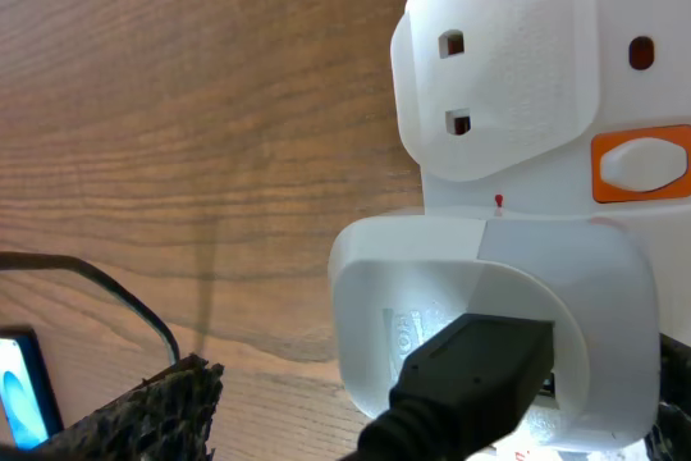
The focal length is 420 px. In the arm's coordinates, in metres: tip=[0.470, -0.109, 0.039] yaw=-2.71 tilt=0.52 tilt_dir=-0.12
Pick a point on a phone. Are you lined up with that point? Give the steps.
Phone: pixel (24, 386)
Spot straight below the gripper: (402, 381)
Gap right in the image ≈ -0.335 m
Gap up in the image ≈ -0.116 m
Image right, in the arm's axes = (cos(yaw), sin(yaw)) = (cos(-2.71), sin(-2.71)) = (-0.908, -0.418)
Image up, in the arm's axes = (-sin(yaw), cos(yaw)) = (0.418, -0.908)
Move = gap right * image right + gap up * image up = -0.335 * (-0.908, -0.418) + (-0.116) * (0.418, -0.908) = (0.256, 0.245) m
Goal = tip + move = (0.470, -0.109) + (0.256, 0.245) = (0.726, 0.136) m
Length of the move = sqrt(0.256^2 + 0.245^2) = 0.354 m
Lined up (within 0.02 m)? 0.354 >= 0.02, so no
